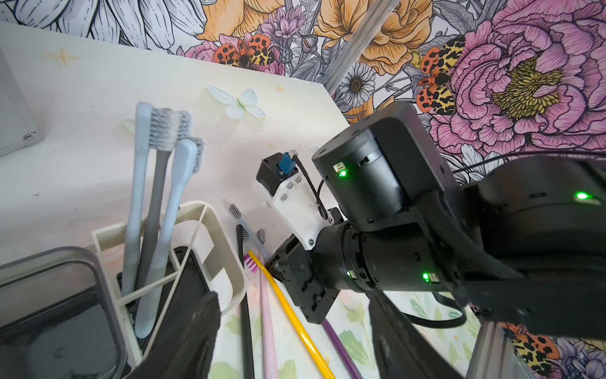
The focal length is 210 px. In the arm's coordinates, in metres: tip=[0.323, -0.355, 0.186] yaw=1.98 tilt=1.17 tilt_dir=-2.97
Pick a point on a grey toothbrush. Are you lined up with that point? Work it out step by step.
Grey toothbrush: at (175, 117)
Where the gripper would land if lowered vertically: (211, 332)
Error right in the image ≈ -0.071 m
Error up in the image ≈ 0.066 m
Image right, in the arm's axes = (cos(yaw), sin(yaw)) = (cos(1.98), sin(1.98)) = (-0.398, 0.917)
Image up, in the arm's axes = (-sin(yaw), cos(yaw)) = (-0.917, -0.398)
Move = error right · image right + error up · image up = -0.071 · (-0.398, 0.917) + 0.066 · (-0.917, -0.398) = (-0.032, -0.091) m
New position = tip + move = (0.323, -0.355) + (-0.032, -0.091) = (0.291, -0.446) m
Distance to move = √((-0.032)² + (-0.091)²) = 0.096 m
Lined up (within 0.02 m)? 0.096 ≥ 0.02, so no
